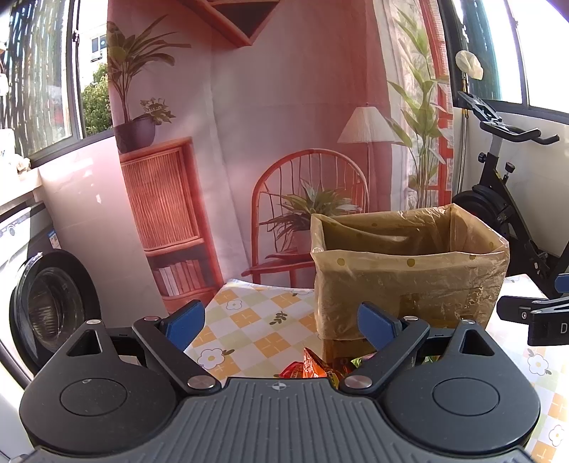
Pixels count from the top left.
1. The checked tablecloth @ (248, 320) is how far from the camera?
It's roughly 22.5 inches from the lens.
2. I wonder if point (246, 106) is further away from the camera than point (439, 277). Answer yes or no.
Yes
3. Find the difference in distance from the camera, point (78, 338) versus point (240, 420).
About 0.9 inches further away.
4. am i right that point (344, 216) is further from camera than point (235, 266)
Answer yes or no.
No
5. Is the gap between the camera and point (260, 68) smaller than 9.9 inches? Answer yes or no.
No
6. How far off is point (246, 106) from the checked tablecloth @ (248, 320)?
Estimated: 21.3 inches.
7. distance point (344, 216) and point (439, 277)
I'd say 9.1 inches.
